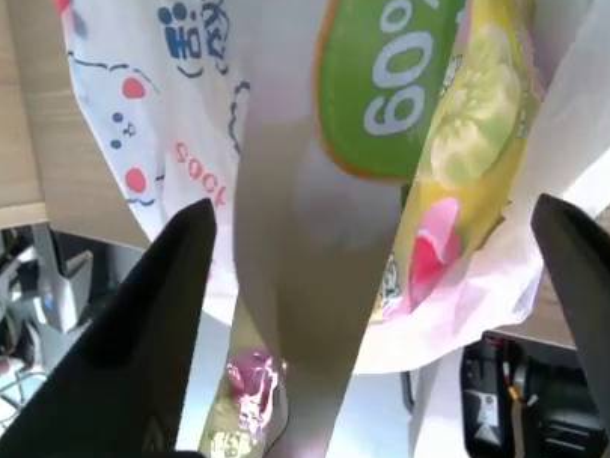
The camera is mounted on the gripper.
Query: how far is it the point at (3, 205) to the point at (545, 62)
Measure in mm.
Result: about 494 mm
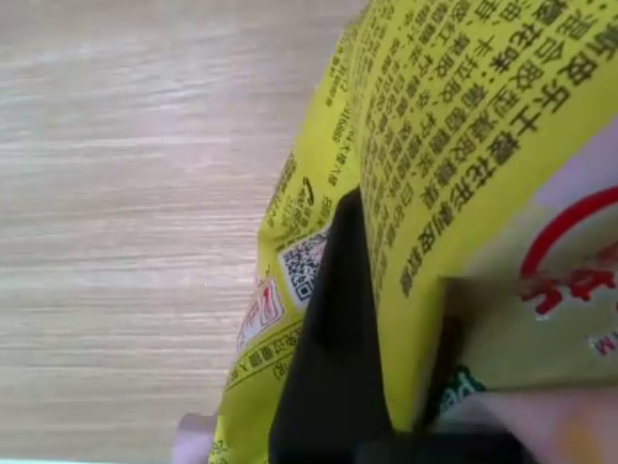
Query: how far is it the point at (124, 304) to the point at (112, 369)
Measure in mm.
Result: about 42 mm
